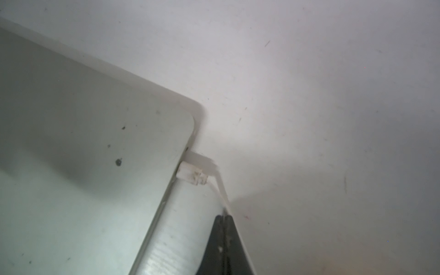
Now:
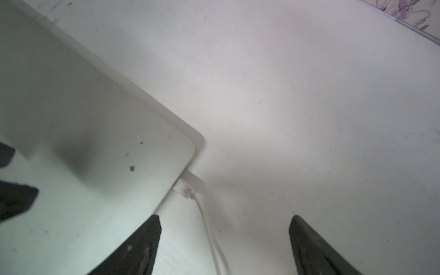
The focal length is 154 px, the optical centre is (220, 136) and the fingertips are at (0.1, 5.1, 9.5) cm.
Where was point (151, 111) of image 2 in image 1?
[128, 85]
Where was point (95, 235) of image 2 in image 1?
[90, 255]
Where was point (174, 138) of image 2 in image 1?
[164, 113]
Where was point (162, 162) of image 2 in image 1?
[154, 146]
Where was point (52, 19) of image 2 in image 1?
out of view
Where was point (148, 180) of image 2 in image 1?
[142, 172]
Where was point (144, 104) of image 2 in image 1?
[118, 81]
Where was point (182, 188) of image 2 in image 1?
[187, 173]
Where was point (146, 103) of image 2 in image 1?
[122, 80]
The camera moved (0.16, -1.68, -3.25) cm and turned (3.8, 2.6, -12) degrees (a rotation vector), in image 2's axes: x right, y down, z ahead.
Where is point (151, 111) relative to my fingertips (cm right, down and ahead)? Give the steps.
Same point in image 1: (128, 85)
Lens distortion: small
With the camera's turn undone = (128, 85) rotated by (-3.8, -2.6, 12) degrees = (132, 76)
Shift in y = 76 − 111 = -35 px
Pixels from centre = 76 − 136 = -60 px
Depth = (focal length × move down − pixels from centre × move ahead) / shift = (154 × (-1.68) − (-60) × (-3.25)) / (-35) = (-258.72 − 195) / (-35) = -453.72 / (-35) = 13.0 cm
Right of the camera = (x − centre x) × depth / focal length = (151 − 220) × 13.0 / 154 = -5.8 cm
Down from the camera = (y − centre y) × depth / focal length = (111 − 136) × 13.0 / 154 = -2.1 cm
From the fingertips = (right, down, depth) − fingertips = (-5.8, -2.1, 13.0) − (0.1, 5.1, 9.5) = (-5.9, -7.2, 3.5) cm
Between the fingers? no
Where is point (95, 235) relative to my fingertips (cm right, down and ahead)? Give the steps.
Same point in image 1: (90, 255)
Lens distortion: small
With the camera's turn undone = (90, 255) rotated by (-3.8, -2.6, 12) degrees = (45, 244)
Shift in x = 45 − 95 = -50 px
Pixels from centre = 45 − 220 = -175 px
Depth = (focal length × move right − pixels from centre × move ahead) / shift = (154 × 0.16 − (-175) × (-3.25)) / (-50) = (24.64 − 568.75) / (-50) = -544.11 / (-50) = 10.9 cm
Right of the camera ≈ -8.9 cm
Down from the camera ≈ 6.5 cm
From the fingertips = (right, down, depth) − fingertips = (-8.9, 6.5, 10.9) − (0.1, 5.1, 9.5) = (-9.0, 1.4, 1.4) cm
Between the fingers? no
